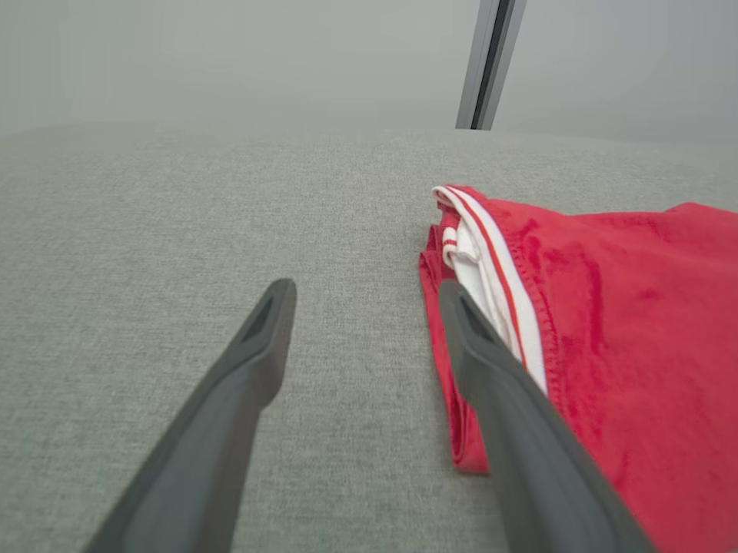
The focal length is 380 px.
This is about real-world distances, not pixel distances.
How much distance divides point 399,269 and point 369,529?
0.12m

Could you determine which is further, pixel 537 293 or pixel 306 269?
pixel 306 269

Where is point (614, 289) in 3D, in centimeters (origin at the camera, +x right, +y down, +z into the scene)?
(10.8, 0.6, 16.2)

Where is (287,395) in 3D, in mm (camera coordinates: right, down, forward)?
(-32, 47, 151)

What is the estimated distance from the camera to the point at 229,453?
66mm

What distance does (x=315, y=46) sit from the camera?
58.8cm

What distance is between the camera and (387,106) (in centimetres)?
65.5

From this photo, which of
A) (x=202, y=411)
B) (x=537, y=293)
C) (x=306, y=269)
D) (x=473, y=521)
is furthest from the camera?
(x=306, y=269)

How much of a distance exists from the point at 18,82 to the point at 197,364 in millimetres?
788

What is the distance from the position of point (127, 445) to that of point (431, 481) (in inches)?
4.30

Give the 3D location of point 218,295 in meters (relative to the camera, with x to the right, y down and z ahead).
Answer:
(-0.074, 0.009, 0.188)

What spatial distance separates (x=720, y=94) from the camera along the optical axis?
640 mm

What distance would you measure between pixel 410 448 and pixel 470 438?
0.02 meters

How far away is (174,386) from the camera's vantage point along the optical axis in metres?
0.15

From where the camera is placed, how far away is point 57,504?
123 mm

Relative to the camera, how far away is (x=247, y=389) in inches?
2.93

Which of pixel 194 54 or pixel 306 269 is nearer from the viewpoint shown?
pixel 306 269

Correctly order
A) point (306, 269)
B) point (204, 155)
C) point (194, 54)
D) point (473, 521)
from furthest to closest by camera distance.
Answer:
point (194, 54) > point (204, 155) > point (306, 269) > point (473, 521)

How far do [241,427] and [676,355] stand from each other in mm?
167

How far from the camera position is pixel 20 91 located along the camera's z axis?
624 millimetres

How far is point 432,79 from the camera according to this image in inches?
24.67

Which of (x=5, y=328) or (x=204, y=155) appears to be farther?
(x=204, y=155)

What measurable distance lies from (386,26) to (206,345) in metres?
0.59
